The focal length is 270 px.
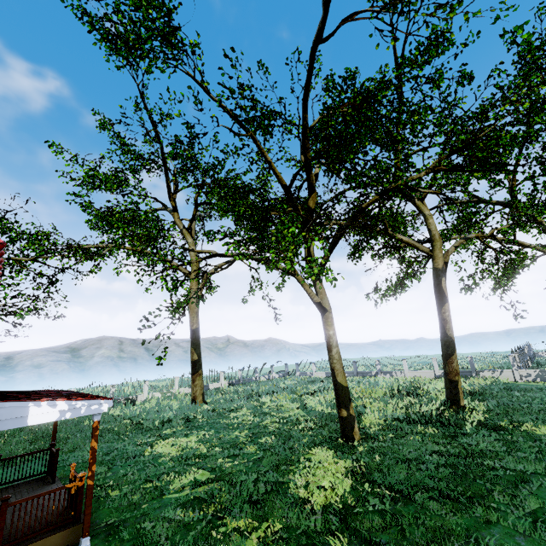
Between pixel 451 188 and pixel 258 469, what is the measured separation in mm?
36148

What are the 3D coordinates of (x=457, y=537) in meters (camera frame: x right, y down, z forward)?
(3.86, 5.54, 5.71)

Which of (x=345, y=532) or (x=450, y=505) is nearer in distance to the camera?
(x=345, y=532)

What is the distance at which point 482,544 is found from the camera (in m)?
5.53

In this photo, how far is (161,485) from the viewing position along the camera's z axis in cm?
930

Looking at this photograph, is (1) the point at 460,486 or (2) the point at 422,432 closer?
(1) the point at 460,486

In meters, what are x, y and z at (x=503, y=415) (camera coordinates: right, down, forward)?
(12.18, 7.50, 14.41)

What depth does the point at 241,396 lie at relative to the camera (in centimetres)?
2623

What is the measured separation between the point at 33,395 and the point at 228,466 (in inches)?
275

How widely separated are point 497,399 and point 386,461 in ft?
44.2

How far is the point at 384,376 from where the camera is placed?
32.9 m

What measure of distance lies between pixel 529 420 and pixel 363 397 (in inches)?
385

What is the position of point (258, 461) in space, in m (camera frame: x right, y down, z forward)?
(-0.59, 7.45, 10.80)

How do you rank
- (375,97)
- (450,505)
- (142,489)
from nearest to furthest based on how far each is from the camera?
(450,505), (142,489), (375,97)

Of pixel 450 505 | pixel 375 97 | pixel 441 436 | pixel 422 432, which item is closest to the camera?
pixel 450 505

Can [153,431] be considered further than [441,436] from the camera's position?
Yes

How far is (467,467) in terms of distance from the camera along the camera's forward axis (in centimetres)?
868

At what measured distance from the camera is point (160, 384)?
144 ft

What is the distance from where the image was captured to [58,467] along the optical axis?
39.0 feet

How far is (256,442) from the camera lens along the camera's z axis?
12.9 metres

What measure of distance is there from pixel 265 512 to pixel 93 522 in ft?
15.6

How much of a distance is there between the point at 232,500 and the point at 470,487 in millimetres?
6711

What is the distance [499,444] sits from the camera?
10.3 meters
